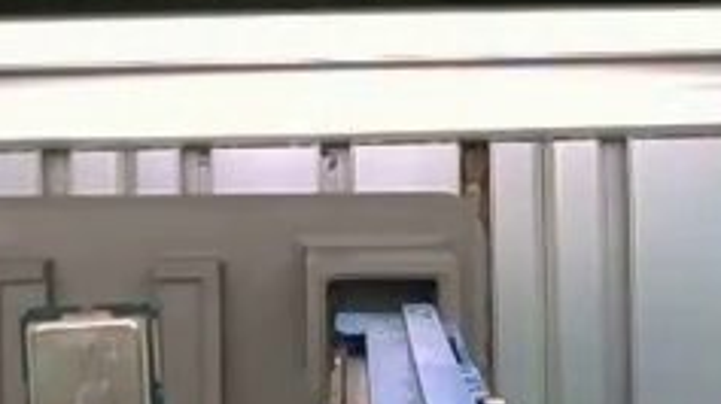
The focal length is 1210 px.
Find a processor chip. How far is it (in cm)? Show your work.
Pixel: (92, 356)
Edge pixels: (28, 378), (156, 374)
Size in the image = √((156 - 28)² + (378 - 374)²) = 128 px
Physical size ≈ 3.4 cm
Distance from the camera = focal length × physical size / size in the image = 1210 × 3.4 / 128 = 32.1 cm
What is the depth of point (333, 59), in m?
0.34
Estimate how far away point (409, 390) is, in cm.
19.4
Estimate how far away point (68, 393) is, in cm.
32.2
